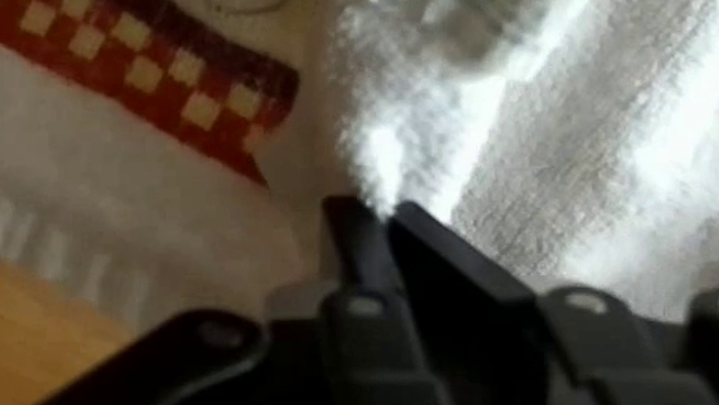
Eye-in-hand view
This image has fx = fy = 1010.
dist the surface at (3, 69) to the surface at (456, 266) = 5.8 in.
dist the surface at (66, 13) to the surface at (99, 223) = 2.3 in.
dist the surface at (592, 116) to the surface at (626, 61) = 0.7 in.
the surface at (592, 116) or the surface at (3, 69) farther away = The surface at (592, 116).
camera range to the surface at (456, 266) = 5.6 in.
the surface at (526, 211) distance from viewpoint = 11.4 in.
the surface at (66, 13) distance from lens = 9.3 in.
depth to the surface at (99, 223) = 10.4 in.
